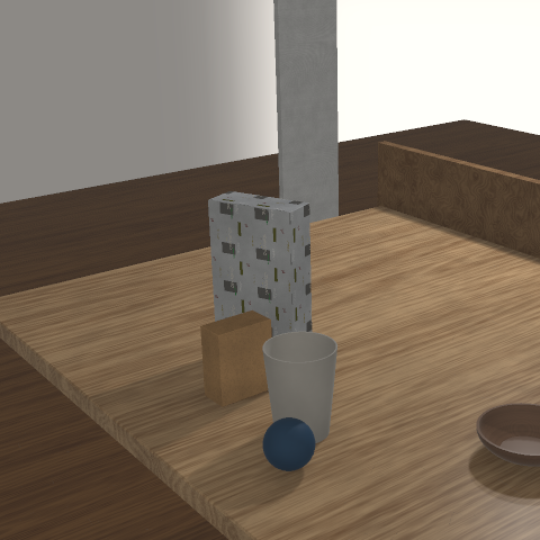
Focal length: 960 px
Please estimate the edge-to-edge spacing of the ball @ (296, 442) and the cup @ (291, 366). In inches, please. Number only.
0.6

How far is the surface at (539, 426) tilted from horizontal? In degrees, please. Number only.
37

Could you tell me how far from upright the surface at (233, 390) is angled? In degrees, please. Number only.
0

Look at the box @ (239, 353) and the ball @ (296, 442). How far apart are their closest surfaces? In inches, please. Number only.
5.3

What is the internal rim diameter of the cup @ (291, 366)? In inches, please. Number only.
3.2

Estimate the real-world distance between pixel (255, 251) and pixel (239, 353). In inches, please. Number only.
5.2

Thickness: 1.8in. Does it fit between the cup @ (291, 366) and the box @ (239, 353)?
Yes

